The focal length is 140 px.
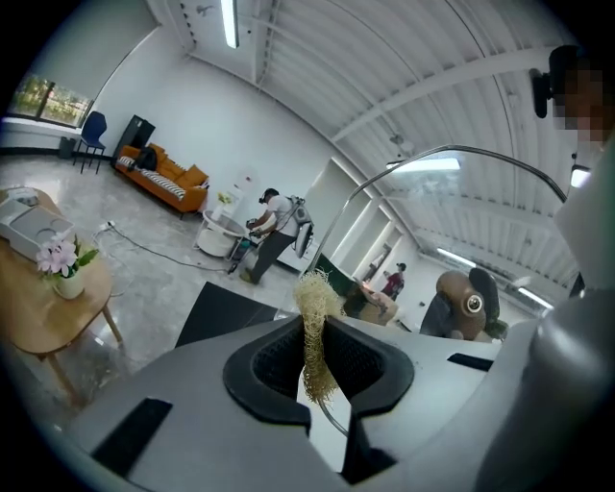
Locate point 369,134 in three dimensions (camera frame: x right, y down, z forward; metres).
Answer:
(0.969, -1.884, 2.043)

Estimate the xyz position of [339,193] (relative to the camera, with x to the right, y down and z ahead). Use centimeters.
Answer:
(63.0, -118.0, 324.2)

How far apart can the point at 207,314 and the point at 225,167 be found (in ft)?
9.439

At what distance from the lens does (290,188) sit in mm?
2767

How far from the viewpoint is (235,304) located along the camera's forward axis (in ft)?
1.025

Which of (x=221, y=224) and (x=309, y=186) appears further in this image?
(x=309, y=186)

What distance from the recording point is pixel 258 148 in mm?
2333

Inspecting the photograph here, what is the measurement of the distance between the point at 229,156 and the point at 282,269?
7.691 ft

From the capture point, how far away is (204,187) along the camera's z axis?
7.187ft

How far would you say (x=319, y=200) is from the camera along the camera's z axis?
10.254 ft

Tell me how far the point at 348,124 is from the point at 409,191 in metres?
1.830

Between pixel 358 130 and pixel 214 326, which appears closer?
pixel 214 326

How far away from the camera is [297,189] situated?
2.817 m

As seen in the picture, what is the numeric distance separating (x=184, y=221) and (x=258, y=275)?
151.1 centimetres

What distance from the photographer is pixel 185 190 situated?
1.727 meters

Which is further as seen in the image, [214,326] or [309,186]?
[309,186]

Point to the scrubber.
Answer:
(314, 323)

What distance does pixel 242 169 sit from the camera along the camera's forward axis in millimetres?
2338
